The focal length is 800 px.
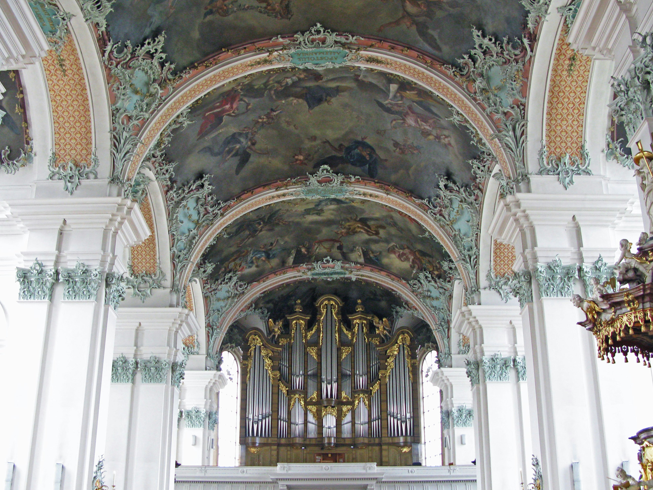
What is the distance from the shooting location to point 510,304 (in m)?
17.8

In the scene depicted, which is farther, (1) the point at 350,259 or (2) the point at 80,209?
(1) the point at 350,259

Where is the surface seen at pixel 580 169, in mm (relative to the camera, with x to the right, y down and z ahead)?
(4032, -1205, 12625)

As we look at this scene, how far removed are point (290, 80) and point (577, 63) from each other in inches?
249

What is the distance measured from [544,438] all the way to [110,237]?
734 centimetres

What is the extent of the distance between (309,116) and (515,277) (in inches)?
277

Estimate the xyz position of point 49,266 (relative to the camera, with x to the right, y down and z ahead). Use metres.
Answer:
(-4.31, 0.33, 12.42)

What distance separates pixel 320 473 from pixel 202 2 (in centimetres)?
1432

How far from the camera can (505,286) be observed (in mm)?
16750

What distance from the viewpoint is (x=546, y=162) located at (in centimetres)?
1274

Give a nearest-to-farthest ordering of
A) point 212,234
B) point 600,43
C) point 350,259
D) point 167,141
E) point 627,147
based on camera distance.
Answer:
point 600,43 < point 627,147 < point 167,141 < point 212,234 < point 350,259

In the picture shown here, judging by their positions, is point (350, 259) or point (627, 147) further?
point (350, 259)

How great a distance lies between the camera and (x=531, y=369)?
1205 cm

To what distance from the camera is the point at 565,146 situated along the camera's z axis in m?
12.8

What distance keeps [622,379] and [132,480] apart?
995cm

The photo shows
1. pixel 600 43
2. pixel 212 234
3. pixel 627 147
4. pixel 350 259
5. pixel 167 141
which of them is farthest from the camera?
pixel 350 259

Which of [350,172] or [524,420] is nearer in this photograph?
[524,420]

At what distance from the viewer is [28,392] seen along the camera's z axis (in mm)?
11700

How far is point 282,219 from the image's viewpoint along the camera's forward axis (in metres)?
22.9

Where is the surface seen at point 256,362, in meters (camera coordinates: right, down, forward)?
(-2.49, 4.17, 28.37)

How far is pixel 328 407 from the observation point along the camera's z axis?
27.6m

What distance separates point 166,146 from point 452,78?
19.4 feet

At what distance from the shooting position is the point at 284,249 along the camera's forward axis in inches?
981
